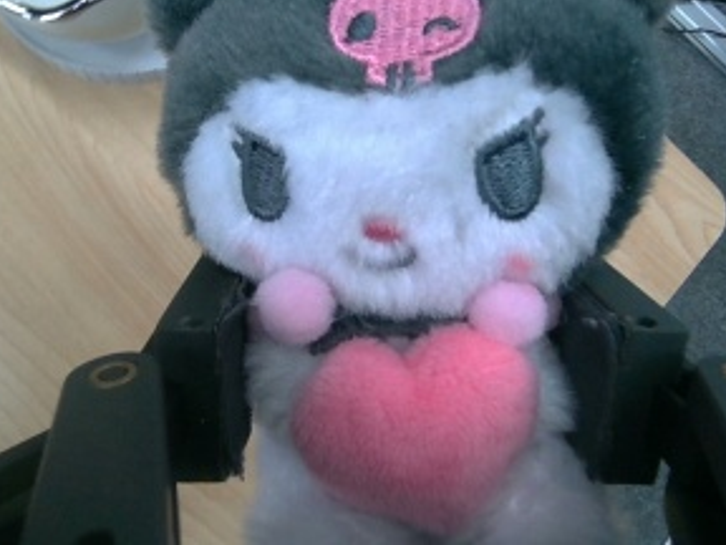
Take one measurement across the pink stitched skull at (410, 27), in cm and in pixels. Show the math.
Real span ≈ 1.9 cm
Endpoints: (328, 27), (477, 27)
Apparent span = 477 − 328 = 149 px
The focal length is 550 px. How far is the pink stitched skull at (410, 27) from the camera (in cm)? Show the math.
Depth = focal length × real span / apparent span = 550 × 1.9 / 149 = 7.0 cm
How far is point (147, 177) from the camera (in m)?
0.324
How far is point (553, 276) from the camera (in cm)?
7.9
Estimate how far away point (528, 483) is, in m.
0.076
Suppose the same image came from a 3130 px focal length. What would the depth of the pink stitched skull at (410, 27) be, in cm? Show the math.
Depth = focal length × real span / apparent span = 3130 × 1.9 / 149 = 39.9 cm
